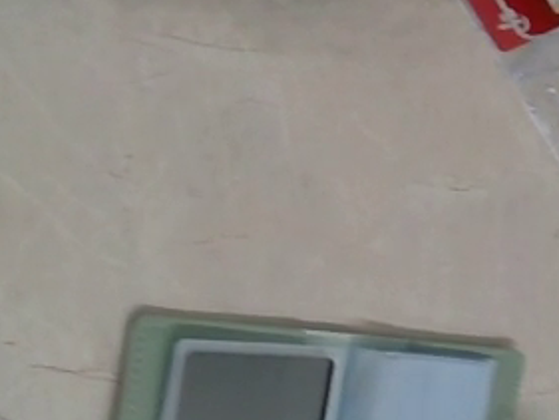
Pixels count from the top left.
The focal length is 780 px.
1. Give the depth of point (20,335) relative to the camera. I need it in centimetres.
20.9cm.
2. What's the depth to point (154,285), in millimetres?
226mm.
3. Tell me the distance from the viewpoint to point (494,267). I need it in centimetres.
29.4cm.
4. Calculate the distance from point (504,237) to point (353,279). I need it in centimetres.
7.1cm.
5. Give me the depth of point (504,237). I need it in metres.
0.295m.
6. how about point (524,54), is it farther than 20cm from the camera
Yes.
